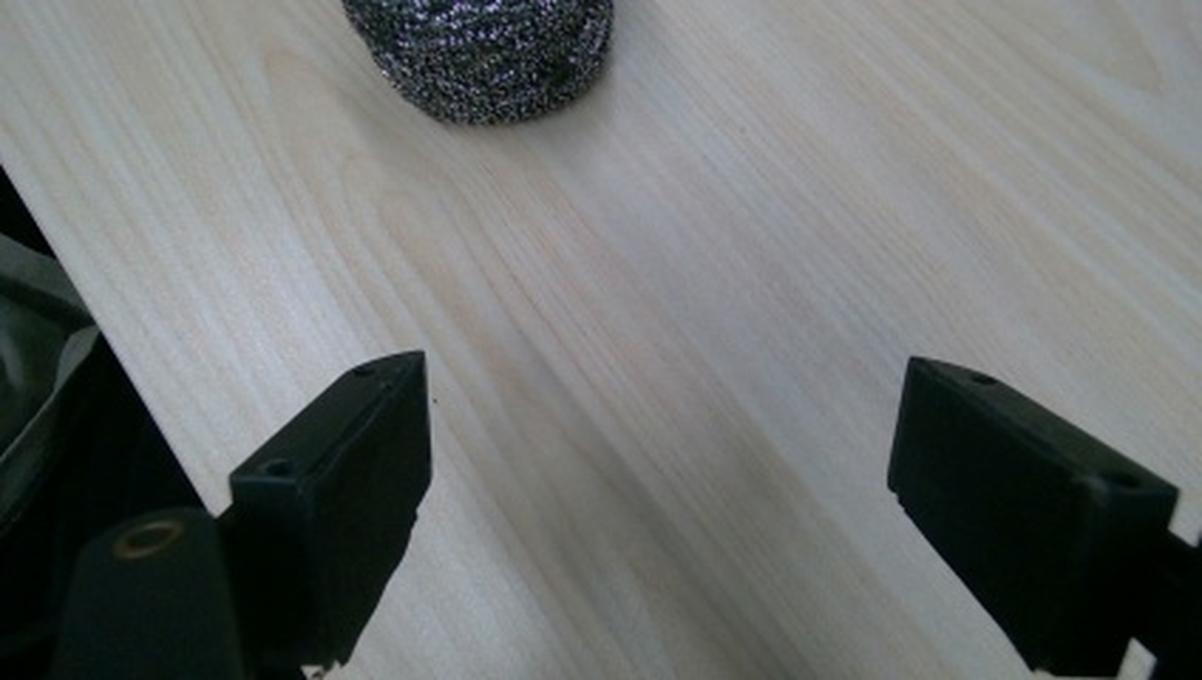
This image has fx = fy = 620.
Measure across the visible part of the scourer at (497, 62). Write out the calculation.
Actual size ≈ 4.9 cm
Endpoints: (378, 62), (602, 62)
Size in pixels = 602 - 378 = 224 px
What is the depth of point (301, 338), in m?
0.141
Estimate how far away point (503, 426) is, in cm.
13.7
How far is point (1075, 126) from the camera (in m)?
0.147
